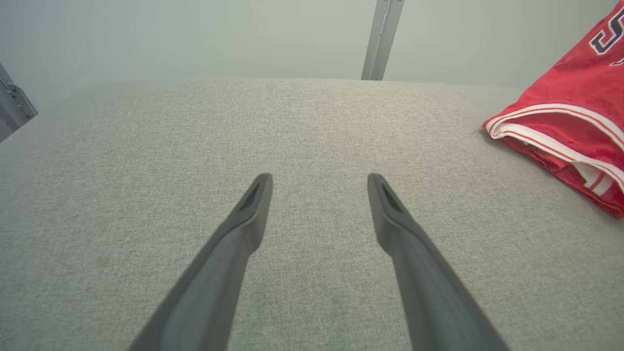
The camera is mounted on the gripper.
Between point x=253, y=75 and point x=404, y=189, the nearer to the camera turns out to be point x=404, y=189.
The distance between the lens and point x=351, y=249 is 17.3 centimeters.
In this image, the depth of point x=193, y=97 is roughly 32.4 centimeters.
The picture puts point x=104, y=251 at a depth of 15.6 centimeters.
